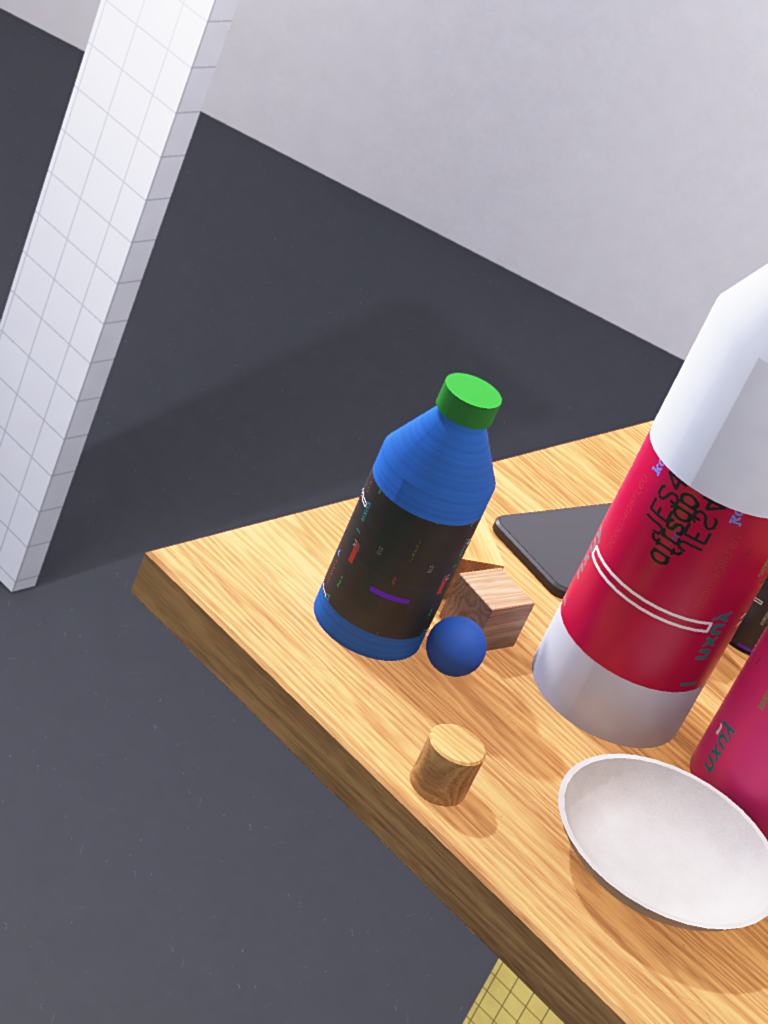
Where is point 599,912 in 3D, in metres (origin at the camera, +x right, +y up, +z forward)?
(0.102, -0.189, 1.012)

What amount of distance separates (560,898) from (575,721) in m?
0.14

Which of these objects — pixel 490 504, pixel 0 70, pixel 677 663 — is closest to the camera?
pixel 677 663

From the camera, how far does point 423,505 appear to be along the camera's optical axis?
106.1cm

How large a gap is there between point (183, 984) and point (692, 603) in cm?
125.4

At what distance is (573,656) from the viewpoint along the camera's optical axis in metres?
1.12

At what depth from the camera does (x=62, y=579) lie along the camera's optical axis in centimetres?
268.0

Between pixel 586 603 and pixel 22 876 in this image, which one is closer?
pixel 586 603

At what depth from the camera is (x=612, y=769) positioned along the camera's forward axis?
42.35 inches

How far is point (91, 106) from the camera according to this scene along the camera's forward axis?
2.36 m

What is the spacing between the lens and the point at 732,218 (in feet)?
12.31

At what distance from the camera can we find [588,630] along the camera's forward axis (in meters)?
1.11

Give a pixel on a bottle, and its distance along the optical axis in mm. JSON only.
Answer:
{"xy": [412, 525], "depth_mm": 1068}

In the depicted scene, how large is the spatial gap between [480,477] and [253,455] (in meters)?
2.03

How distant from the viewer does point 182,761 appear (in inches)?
97.66

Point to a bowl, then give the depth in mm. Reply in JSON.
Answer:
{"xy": [665, 842], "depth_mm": 1068}

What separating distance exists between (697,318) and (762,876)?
9.424 feet

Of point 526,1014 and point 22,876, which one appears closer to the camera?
point 526,1014

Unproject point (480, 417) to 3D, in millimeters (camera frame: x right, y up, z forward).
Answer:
(47, 46, 1052)
